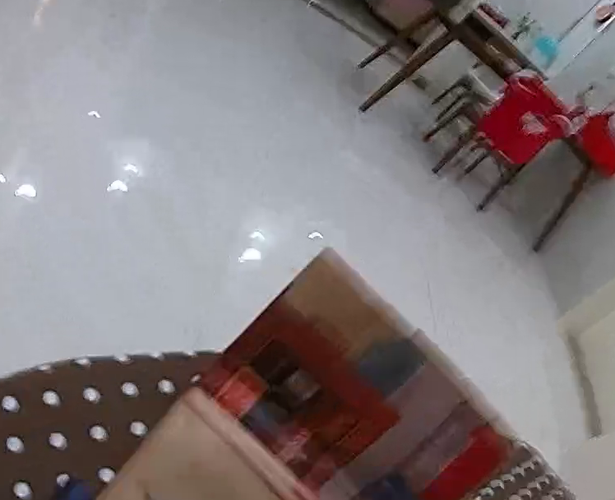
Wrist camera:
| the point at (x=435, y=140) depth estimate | 3.13 m |
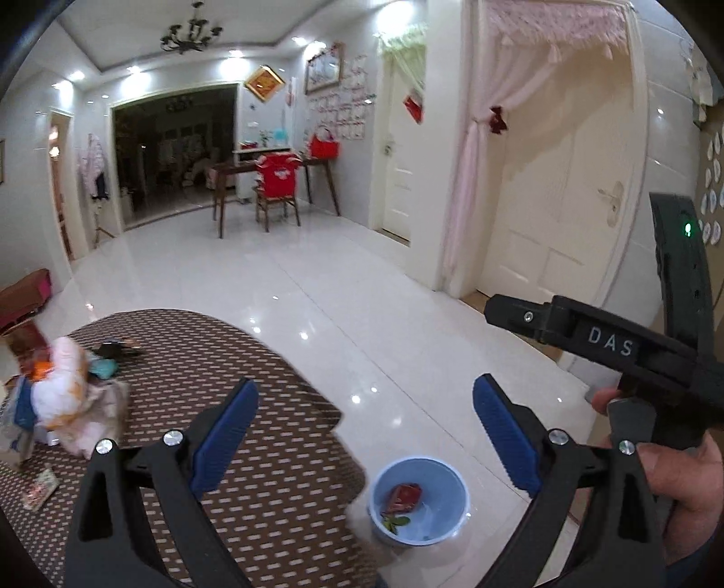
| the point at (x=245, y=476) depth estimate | 0.19 m |
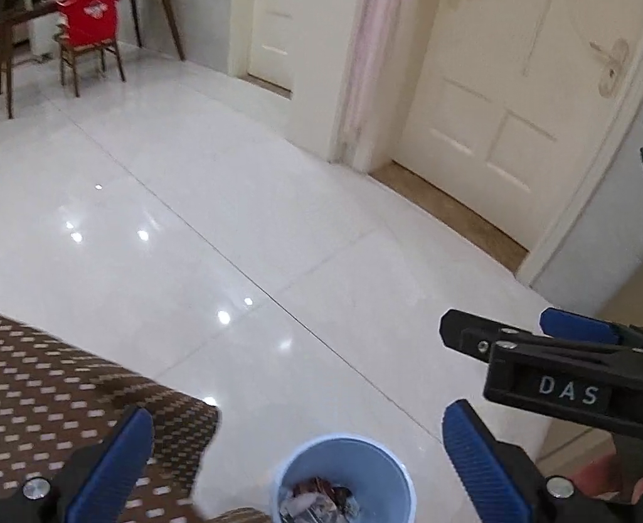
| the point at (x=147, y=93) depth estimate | 2.11 m |
